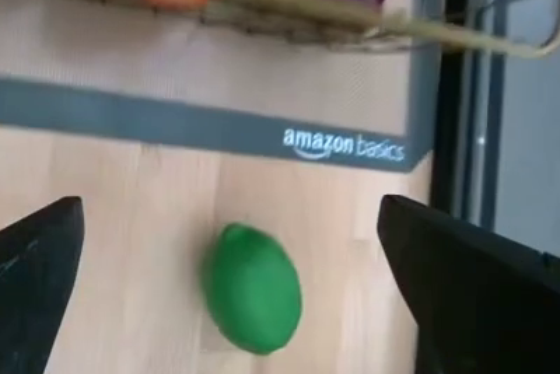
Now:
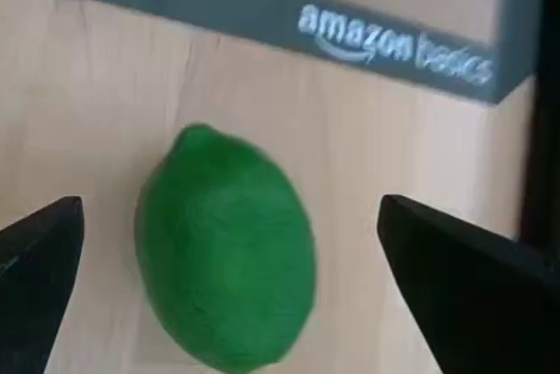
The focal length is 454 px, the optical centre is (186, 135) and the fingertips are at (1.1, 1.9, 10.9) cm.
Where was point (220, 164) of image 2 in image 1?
[249, 249]
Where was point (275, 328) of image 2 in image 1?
[281, 330]
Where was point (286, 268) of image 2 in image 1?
[285, 301]
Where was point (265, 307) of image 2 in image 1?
[275, 320]
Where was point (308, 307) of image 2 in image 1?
[297, 318]
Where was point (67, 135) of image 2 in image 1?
[156, 228]
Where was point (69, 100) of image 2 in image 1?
[155, 207]
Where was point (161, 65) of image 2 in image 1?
[204, 178]
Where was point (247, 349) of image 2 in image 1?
[266, 340]
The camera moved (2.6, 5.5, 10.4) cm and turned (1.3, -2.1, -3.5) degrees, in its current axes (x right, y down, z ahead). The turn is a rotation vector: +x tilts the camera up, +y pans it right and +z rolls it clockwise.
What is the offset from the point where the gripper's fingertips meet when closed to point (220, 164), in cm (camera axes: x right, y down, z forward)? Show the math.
Same point in image 1: (249, 249)
Lens distortion: small
Without the rotation = (249, 249) rotated by (-1.3, 2.1, 3.5) degrees = (259, 265)
Parallax in y = 265 - 164 = 101 px
Pixels from centre = 265 - 135 = 130 px
Depth = (focal length * move down - pixels from centre * move ahead) / parallax = (454 * 5.5 - 130 * 10.4) / 101 = (2497 - 1352) / 101 = 1145 / 101 = 11.3 cm
Right of the camera = (x - centre x) * depth / focal length = (220 - 186) * 11.3 / 454 = 0.8 cm
Down from the camera = (y - centre y) * depth / focal length = (164 - 135) * 11.3 / 454 = 0.7 cm
Offset = (right, down, depth) - fingertips = (0.8, 0.7, 11.3) - (1.1, 1.9, 10.9) = (-0.3, -1.2, 0.4) cm
If I closed now, would that point be between the fingertips? maybe
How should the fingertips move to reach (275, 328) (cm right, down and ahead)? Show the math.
Same point in image 1: (281, 330)
Lens distortion: small
Without the rotation = (281, 330) rotated by (-1.3, 2.1, 3.5) degrees = (287, 350)
Parallax in y = 350 - 328 = 22 px
Pixels from centre = 350 - 135 = 215 px
Depth = (focal length * move down - pixels from centre * move ahead) / parallax = (454 * 5.5 - 215 * 10.4) / 22 = (2497 - 2236) / 22 = 261 / 22 = 11.9 cm
Right of the camera = (x - centre x) * depth / focal length = (275 - 186) * 11.9 / 454 = 2.3 cm
Down from the camera = (y - centre y) * depth / focal length = (328 - 135) * 11.9 / 454 = 5.1 cm
Offset = (right, down, depth) - fingertips = (2.3, 5.1, 11.9) - (1.1, 1.9, 10.9) = (1.2, 3.2, 1.0) cm
If I closed now, would that point be between the fingertips? no
